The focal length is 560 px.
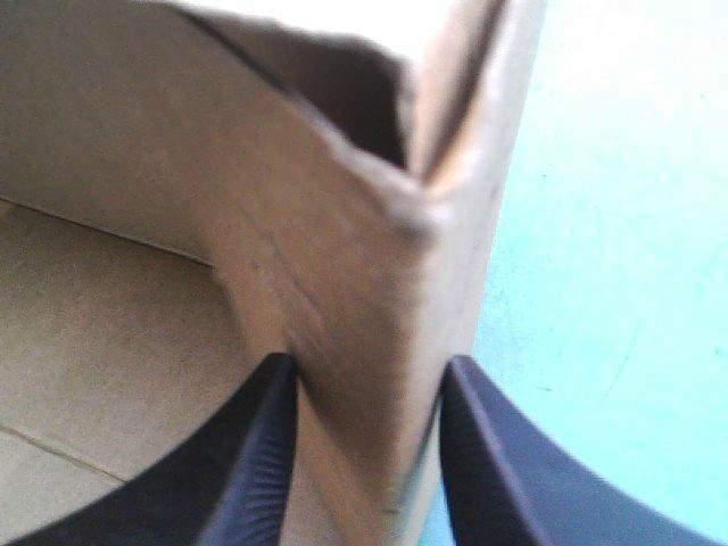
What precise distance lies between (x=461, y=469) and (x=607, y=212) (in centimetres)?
22.0

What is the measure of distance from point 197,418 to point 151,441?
0.018 metres

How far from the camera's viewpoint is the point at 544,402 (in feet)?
0.740

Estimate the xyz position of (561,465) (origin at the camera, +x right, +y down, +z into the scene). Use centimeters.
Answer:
(2.8, 3.1, 7.9)

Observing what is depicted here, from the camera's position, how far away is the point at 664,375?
0.756 feet

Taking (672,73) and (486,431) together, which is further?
(672,73)

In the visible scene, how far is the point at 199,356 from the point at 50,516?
0.248ft

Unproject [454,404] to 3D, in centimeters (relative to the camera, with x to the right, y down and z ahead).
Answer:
(1.7, 2.9, 10.4)

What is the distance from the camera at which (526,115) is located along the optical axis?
33.1 cm

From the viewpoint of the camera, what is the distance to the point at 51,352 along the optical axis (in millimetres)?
244

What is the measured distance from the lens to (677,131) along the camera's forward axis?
31.8cm

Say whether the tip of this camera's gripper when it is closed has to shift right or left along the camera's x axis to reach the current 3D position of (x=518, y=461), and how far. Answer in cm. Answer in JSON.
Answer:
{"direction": "right", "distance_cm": 2.1}

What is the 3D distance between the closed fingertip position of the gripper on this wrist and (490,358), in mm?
127

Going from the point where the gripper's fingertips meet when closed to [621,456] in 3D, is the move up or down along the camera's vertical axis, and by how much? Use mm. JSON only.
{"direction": "down", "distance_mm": 46}

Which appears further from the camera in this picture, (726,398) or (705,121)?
(705,121)

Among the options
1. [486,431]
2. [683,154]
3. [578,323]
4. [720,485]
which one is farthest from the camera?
[683,154]

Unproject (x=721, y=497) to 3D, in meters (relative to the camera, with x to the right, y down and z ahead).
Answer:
(0.128, 0.090, 0.202)

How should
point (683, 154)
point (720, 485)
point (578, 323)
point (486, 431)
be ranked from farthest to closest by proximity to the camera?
point (683, 154), point (578, 323), point (720, 485), point (486, 431)

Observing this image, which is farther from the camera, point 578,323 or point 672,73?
point 672,73

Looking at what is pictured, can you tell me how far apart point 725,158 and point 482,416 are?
0.284m

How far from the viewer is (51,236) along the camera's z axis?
11.26 inches

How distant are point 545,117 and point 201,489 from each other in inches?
12.07

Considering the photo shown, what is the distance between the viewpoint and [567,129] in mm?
322

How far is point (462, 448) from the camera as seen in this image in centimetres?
9.9

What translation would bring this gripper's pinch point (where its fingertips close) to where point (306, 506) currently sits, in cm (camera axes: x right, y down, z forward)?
(-2.1, 6.1, 8.1)

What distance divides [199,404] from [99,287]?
0.081 m

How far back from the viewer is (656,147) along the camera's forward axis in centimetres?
31.1
